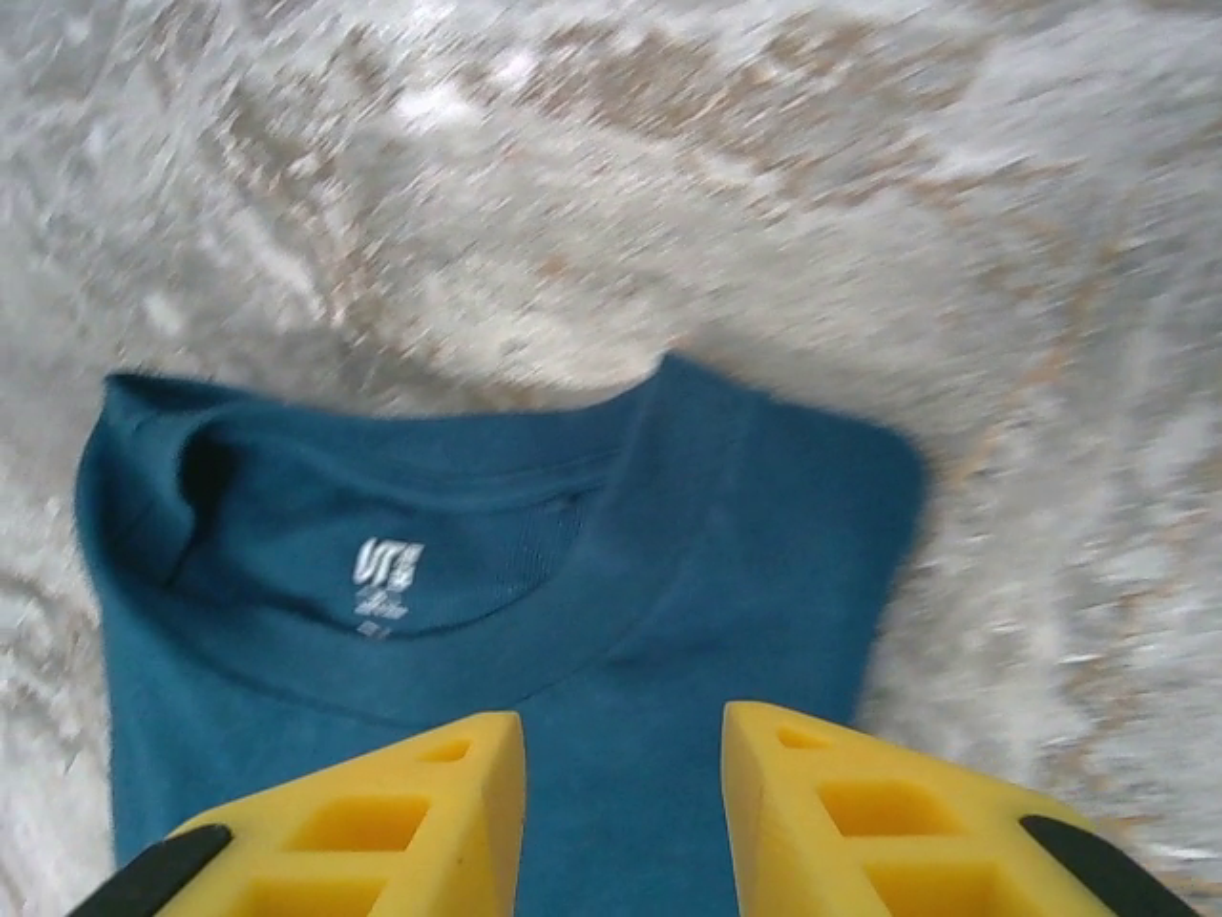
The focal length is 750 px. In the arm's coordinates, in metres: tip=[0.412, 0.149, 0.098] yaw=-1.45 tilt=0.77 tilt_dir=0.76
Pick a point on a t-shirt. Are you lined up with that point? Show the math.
T-shirt: at (573, 572)
Where the gripper would land, going straight down: (783, 676)
Gap right in the image ≈ -0.046 m
Gap up in the image ≈ 0.021 m
Image right, in the arm's axes = (cos(yaw), sin(yaw)) = (cos(-1.45), sin(-1.45)) = (0.121, -0.993)
Image up, in the arm's axes = (-sin(yaw), cos(yaw)) = (0.993, 0.121)
Move = gap right × image right + gap up × image up = -0.046 × (0.121, -0.993) + 0.021 × (0.993, 0.121) = (0.015, 0.048) m
New position = tip + move = (0.412, 0.149) + (0.015, 0.048) = (0.427, 0.197) m
Length of the move = √(0.015² + 0.048²) = 0.050 m
Lined up (within 0.02 m)? 0.050 ≥ 0.02, so no
